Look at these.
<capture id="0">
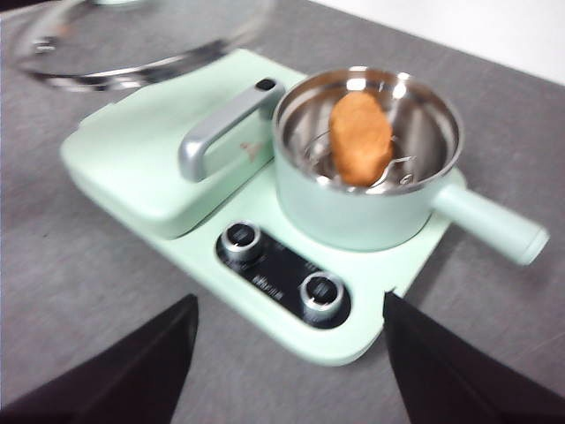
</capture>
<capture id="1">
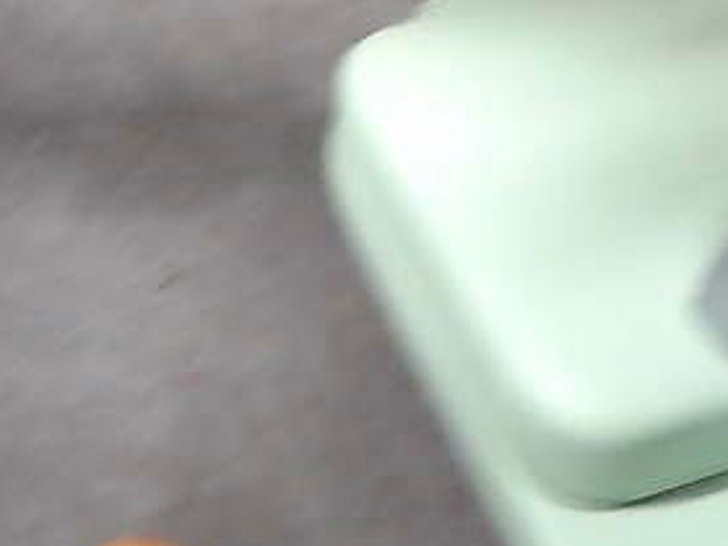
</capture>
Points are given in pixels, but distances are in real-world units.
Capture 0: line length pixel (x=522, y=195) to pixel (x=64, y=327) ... 51.0cm
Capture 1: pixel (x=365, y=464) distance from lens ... 36.3cm
